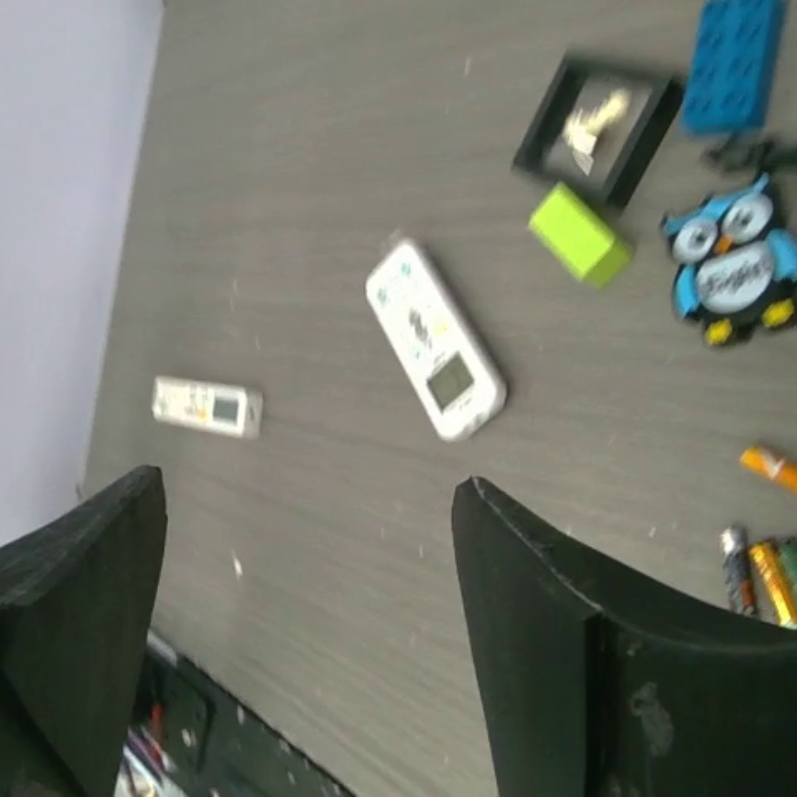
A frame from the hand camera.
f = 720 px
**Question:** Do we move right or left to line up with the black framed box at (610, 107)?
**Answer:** right

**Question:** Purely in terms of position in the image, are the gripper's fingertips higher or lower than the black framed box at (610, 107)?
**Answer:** lower

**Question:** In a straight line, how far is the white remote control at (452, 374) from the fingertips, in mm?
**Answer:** 294mm

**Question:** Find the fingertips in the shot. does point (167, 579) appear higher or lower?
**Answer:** lower

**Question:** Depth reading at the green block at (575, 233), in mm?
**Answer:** 375mm

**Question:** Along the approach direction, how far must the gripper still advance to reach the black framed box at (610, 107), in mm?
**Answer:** 283mm

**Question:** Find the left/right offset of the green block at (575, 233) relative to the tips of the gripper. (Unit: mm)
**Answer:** 135mm to the right

